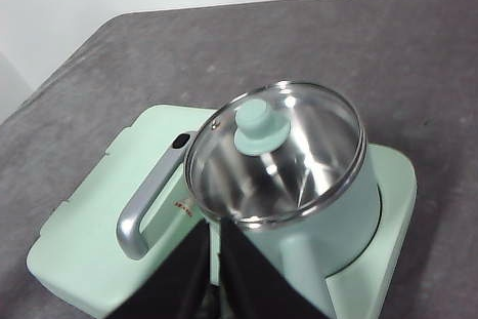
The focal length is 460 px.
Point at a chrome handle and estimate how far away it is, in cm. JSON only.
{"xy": [133, 243], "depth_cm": 42.6}
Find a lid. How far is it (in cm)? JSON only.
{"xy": [292, 155], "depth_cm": 40.4}
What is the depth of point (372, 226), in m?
0.388
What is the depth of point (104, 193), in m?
0.520
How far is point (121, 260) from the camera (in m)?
0.440
